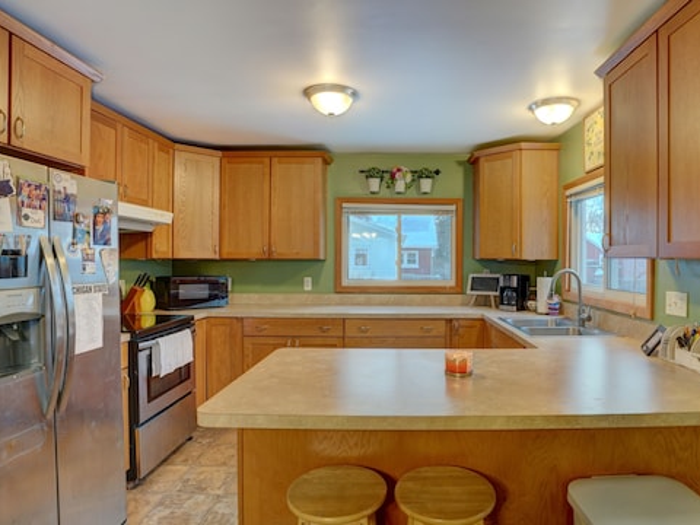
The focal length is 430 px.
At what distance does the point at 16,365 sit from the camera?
167cm

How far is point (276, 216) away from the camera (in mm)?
3748

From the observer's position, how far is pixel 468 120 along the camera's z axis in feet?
9.44

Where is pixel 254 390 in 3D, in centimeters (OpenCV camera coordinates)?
(-29, 39, 135)

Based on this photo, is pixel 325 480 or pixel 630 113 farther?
pixel 630 113

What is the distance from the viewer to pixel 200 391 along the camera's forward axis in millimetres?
3394

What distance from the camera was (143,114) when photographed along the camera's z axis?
304cm

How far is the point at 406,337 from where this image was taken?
334 centimetres

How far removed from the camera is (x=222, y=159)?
379 centimetres

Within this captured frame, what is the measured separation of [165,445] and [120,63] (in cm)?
224

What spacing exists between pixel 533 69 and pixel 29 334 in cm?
248

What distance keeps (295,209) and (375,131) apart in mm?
978

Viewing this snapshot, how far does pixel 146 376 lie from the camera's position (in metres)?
2.67

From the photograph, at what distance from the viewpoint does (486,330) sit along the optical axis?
126 inches

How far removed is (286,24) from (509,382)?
1665mm

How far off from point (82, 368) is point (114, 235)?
61 centimetres

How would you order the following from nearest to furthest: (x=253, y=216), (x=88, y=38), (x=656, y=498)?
1. (x=656, y=498)
2. (x=88, y=38)
3. (x=253, y=216)

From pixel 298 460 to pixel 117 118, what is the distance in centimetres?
255

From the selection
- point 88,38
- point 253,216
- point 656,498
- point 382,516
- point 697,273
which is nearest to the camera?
point 656,498

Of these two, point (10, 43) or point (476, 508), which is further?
point (10, 43)

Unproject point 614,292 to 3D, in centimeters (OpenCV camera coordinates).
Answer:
(167, 19, 251)

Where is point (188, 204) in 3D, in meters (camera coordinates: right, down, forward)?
(-1.30, -0.47, 3.66)
